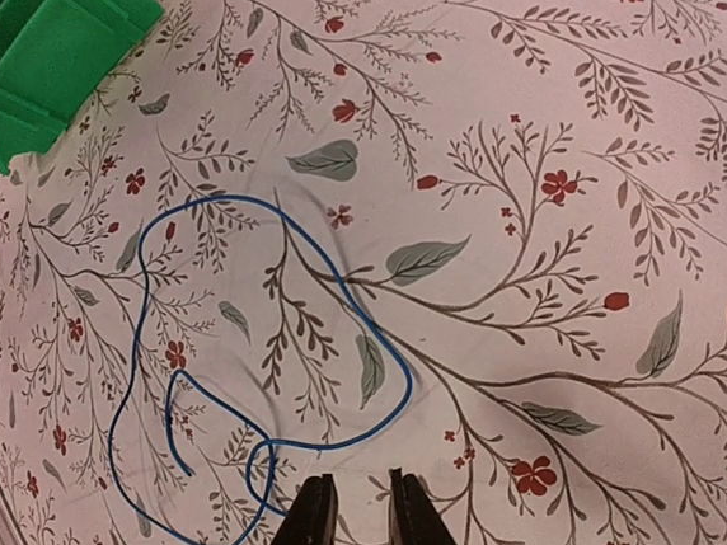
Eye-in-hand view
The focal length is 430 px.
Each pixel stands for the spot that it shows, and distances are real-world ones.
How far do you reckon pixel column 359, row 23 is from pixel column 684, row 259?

179 mm

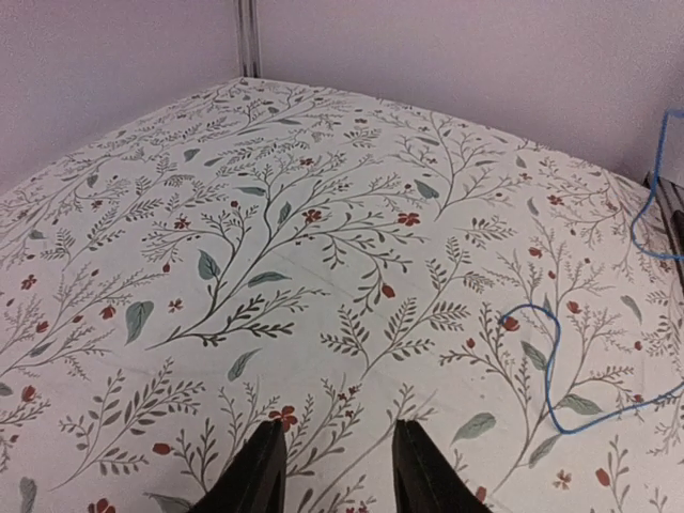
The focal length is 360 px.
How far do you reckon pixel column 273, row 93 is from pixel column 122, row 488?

535 mm

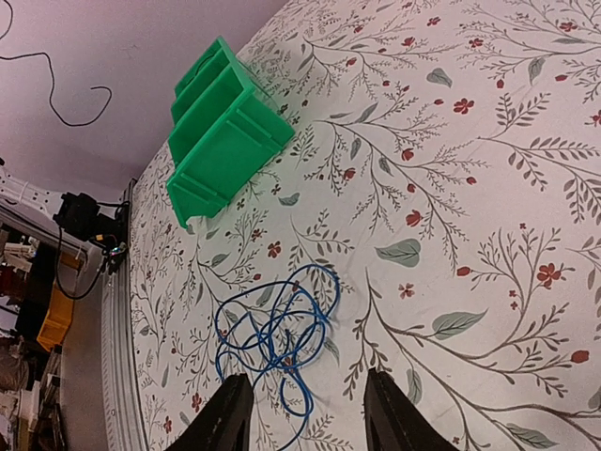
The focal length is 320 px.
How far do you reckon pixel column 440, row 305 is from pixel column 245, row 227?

215 mm

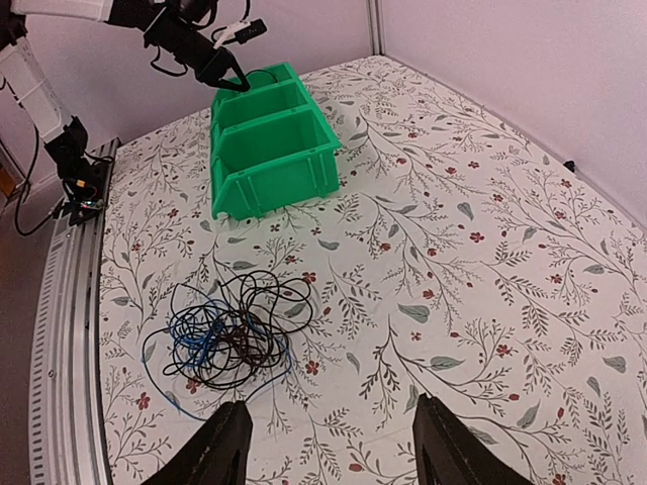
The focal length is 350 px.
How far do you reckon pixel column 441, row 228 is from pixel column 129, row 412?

407 mm

